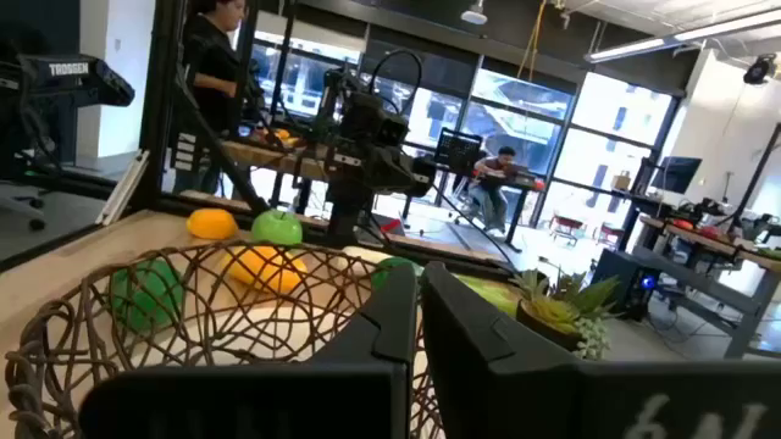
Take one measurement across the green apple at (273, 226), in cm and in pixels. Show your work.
Physical span ≈ 7.6 cm
Edges: (254, 222), (302, 232)
Span in the image = √((302 − 254)² + (232 − 222)²) = 49 px
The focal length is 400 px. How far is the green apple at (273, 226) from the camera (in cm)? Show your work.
Distance from the camera = focal length × physical span / span in the image = 400 × 7.6 / 49 = 62.0 cm
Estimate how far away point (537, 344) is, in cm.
6.4
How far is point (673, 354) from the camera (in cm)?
285.1
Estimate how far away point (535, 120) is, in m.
4.543
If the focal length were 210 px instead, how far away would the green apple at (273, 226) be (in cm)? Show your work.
Distance from the camera = focal length × physical span / span in the image = 210 × 7.6 / 49 = 32.6 cm
